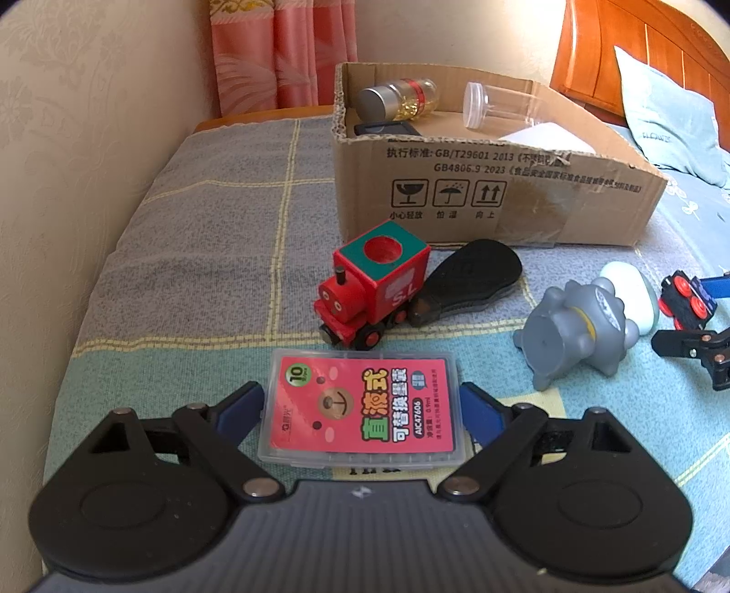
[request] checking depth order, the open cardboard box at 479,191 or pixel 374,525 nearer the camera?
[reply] pixel 374,525
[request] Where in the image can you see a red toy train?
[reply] 371,286
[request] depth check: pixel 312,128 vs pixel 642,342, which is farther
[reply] pixel 312,128
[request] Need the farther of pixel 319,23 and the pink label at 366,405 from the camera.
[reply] pixel 319,23
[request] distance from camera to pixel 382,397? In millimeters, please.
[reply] 141
